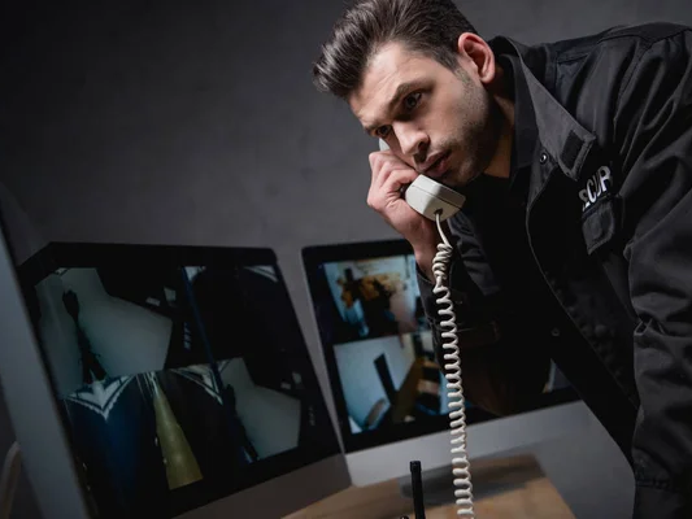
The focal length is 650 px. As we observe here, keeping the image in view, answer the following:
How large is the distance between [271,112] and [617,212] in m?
1.35

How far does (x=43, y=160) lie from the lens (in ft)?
6.13

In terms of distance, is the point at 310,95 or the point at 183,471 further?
the point at 310,95

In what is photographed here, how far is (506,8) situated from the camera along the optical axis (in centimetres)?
217

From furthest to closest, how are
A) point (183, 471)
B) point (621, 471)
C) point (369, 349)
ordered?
1. point (621, 471)
2. point (369, 349)
3. point (183, 471)

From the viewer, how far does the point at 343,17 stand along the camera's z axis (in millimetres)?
1434

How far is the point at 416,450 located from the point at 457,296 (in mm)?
361

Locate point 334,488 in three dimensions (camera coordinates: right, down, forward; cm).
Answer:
(-2, 47, 135)

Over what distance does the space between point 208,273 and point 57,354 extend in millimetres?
551

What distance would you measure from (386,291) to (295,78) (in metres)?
0.89

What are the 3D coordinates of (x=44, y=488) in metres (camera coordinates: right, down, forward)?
(-0.28, 0.22, 0.62)

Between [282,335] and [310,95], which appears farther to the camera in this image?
[310,95]

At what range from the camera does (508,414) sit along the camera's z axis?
158 cm

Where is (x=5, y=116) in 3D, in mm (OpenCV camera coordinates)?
(-962, -406, 1859)

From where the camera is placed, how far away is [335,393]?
146cm

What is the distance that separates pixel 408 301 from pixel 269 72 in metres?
0.95

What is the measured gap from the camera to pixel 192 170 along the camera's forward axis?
201 centimetres

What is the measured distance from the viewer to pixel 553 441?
84.6 inches

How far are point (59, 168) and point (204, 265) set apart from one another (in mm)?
846

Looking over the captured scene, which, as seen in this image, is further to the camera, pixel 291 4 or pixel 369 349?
pixel 291 4

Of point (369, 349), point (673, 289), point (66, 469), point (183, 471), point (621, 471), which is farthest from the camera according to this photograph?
point (621, 471)

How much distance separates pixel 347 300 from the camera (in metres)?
1.55

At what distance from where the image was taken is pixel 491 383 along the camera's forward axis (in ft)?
5.07
